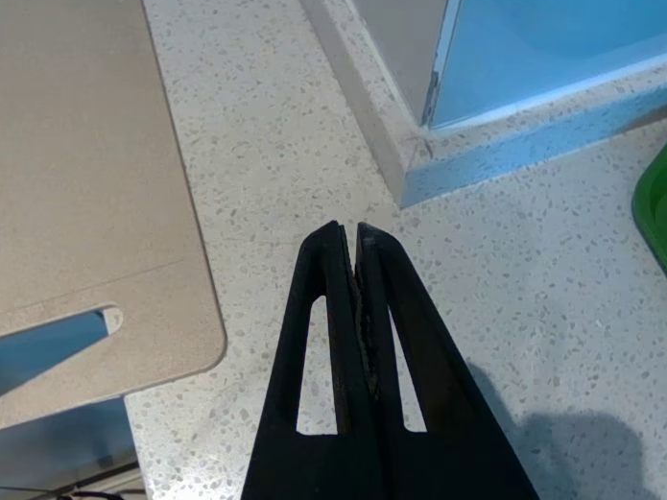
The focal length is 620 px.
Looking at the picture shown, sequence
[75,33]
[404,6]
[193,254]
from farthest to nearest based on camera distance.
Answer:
[75,33] > [193,254] > [404,6]

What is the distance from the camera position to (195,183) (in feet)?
1.159

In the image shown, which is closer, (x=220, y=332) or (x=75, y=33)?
(x=220, y=332)

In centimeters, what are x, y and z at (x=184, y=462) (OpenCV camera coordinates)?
(-7.1, 10.0, 28.4)

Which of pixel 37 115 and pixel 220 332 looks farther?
pixel 37 115

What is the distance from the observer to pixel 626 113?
337 millimetres

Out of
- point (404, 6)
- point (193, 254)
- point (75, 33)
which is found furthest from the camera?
point (75, 33)

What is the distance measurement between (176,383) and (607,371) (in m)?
0.208

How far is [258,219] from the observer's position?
341mm

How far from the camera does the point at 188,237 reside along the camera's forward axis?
1.098ft

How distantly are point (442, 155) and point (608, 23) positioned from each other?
9.1 centimetres

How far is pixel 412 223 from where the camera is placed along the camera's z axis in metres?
0.335

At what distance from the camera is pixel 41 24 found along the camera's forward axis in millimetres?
399

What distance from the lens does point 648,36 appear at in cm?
30.6

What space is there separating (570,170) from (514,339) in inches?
4.06

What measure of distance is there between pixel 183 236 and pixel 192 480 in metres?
0.128

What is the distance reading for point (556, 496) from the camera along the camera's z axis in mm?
276

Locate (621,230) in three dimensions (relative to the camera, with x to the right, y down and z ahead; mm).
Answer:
(148, -10, 329)

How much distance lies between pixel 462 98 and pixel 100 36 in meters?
0.245

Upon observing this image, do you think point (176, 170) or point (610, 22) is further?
point (176, 170)

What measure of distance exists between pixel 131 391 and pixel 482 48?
22.5cm

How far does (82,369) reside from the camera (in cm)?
30.1

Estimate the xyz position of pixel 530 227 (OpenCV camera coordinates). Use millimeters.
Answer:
(102, -12, 332)
